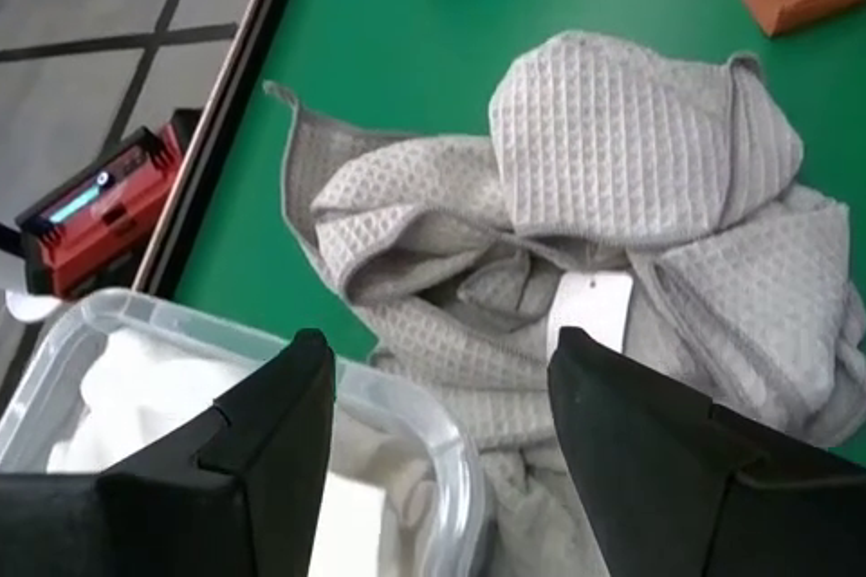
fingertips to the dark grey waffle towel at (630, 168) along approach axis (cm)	18.1
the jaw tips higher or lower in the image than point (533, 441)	higher
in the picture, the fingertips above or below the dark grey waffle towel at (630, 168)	below
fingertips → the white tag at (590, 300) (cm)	19.3
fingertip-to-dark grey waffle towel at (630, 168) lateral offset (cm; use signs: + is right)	10.6
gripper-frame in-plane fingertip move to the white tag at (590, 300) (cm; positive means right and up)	[8.8, -6.0]
